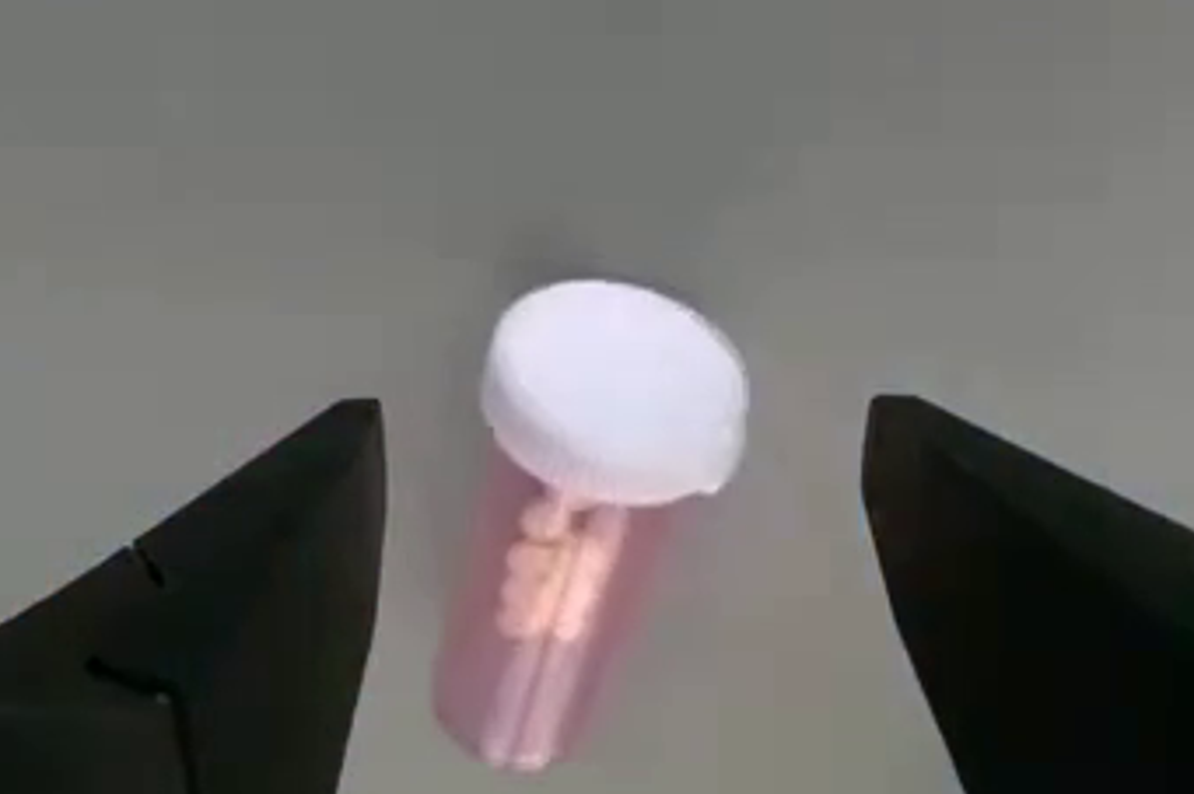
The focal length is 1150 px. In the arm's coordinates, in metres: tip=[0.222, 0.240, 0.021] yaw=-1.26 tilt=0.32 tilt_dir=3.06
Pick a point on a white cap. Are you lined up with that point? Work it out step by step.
White cap: at (579, 484)
Spot straight below the gripper: (649, 437)
Offset right in the image ≈ -0.007 m
Offset up in the image ≈ -0.004 m
Image right, in the arm's axes = (cos(yaw), sin(yaw)) = (cos(-1.26), sin(-1.26)) = (0.306, -0.952)
Image up, in the arm's axes = (-sin(yaw), cos(yaw)) = (0.952, 0.306)
Move = offset right · image right + offset up · image up = -0.007 · (0.306, -0.952) + (-0.004) · (0.952, 0.306) = (-0.006, 0.005) m
New position = tip + move = (0.222, 0.240) + (-0.006, 0.005) = (0.216, 0.245) m
Length of the move = √((-0.006)² + 0.005²) = 0.008 m
Lined up (within 0.02 m)? 0.008 < 0.02, so yes
